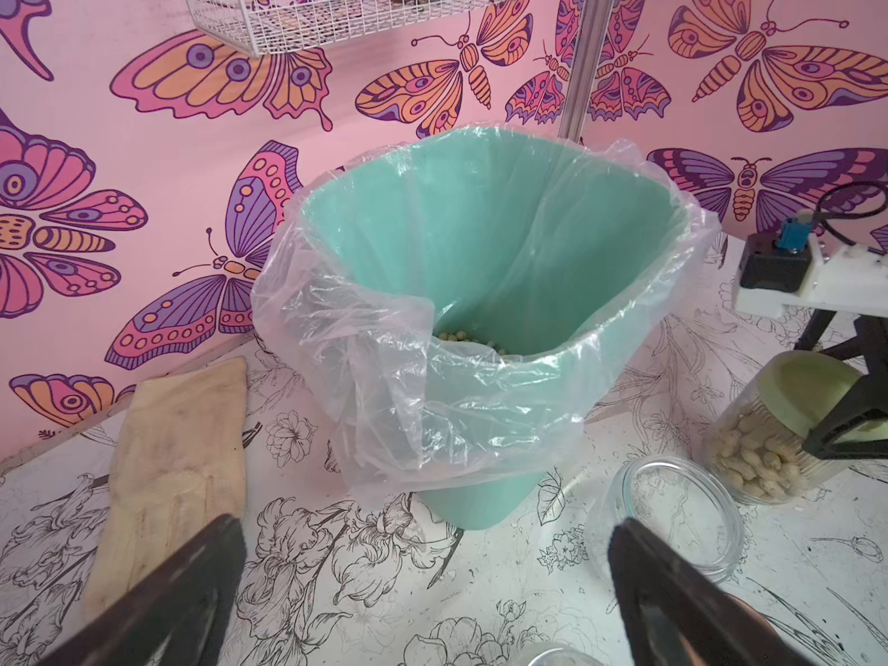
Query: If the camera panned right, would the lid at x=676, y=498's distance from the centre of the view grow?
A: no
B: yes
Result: A
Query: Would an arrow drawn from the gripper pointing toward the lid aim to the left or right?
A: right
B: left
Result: A
